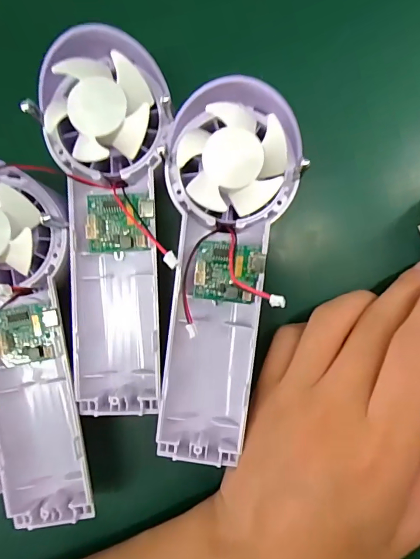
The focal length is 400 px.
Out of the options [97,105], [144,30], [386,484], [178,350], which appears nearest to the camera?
[386,484]

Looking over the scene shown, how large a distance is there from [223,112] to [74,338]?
0.414 ft

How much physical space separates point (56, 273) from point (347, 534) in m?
0.172

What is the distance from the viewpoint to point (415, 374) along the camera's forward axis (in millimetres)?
154

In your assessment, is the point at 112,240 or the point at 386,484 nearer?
the point at 386,484

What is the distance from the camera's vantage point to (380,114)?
0.525 meters

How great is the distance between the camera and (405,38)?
0.491m

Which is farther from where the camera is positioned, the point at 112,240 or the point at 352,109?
the point at 352,109

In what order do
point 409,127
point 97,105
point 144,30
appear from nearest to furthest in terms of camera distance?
point 97,105 → point 144,30 → point 409,127

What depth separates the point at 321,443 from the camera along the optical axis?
0.162 m

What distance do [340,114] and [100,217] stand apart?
453mm

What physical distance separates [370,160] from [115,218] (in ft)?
1.493

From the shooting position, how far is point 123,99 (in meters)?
0.177

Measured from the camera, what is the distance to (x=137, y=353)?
0.206 m

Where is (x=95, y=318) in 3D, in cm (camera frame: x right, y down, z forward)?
(-5.8, 2.0, 20.0)

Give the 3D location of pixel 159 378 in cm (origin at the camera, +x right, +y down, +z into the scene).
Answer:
(-2.5, 4.8, 19.4)

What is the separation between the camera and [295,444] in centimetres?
16.9

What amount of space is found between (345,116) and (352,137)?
2.9 cm

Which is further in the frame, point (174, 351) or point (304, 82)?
point (304, 82)

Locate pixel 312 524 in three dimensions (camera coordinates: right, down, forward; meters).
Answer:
(0.042, 0.099, 0.160)

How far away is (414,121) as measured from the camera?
514mm

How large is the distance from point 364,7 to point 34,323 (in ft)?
1.779

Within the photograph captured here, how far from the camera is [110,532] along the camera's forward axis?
21.3 cm
